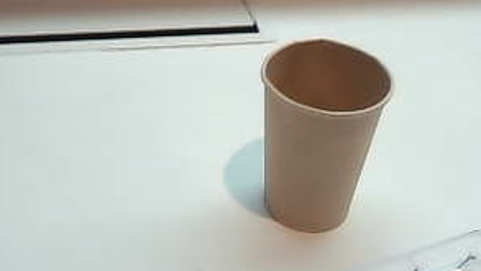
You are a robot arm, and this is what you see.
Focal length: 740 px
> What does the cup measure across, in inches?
2.3 inches
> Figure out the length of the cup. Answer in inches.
4.3 inches
